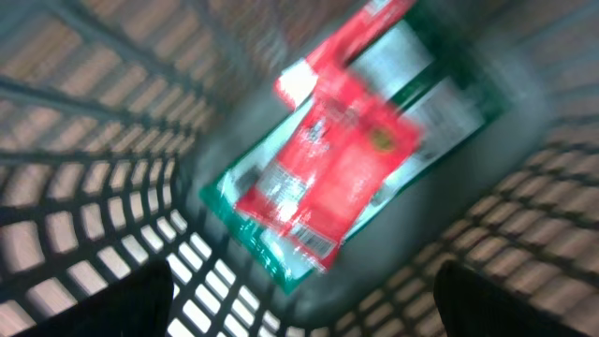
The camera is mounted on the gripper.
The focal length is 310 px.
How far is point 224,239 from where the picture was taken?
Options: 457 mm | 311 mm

311 mm

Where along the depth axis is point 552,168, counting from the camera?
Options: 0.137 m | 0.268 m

0.268 m

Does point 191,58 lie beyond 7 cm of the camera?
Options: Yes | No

Yes

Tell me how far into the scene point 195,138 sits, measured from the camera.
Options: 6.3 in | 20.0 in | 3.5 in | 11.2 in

11.2 in

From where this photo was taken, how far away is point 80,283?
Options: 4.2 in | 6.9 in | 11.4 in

6.9 in

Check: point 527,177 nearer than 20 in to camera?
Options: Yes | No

Yes

